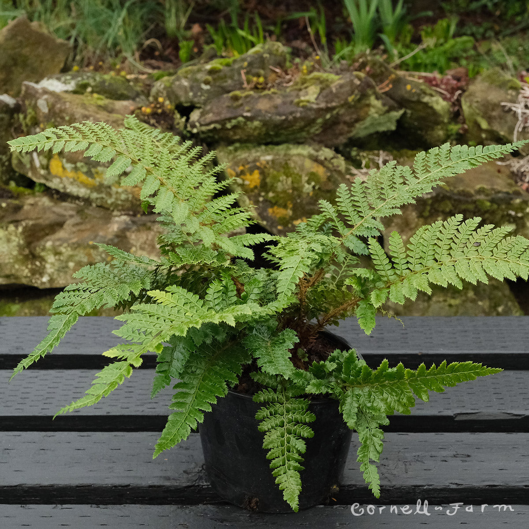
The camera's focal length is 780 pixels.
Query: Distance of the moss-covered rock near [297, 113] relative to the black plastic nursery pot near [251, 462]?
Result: Looks like 77.1 centimeters.
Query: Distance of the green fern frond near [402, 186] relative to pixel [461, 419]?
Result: Looks like 29.2 centimeters.
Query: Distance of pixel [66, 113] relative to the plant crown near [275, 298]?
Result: Looks like 82.3 centimeters.
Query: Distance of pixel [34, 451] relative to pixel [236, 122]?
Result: Looks like 74.8 centimeters.
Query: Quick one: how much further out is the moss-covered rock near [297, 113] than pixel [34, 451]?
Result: Estimated 54.2 centimeters.
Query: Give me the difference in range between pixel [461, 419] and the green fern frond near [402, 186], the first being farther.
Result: Estimated 11.6 centimeters.
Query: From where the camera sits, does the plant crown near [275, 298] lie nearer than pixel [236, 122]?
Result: Yes
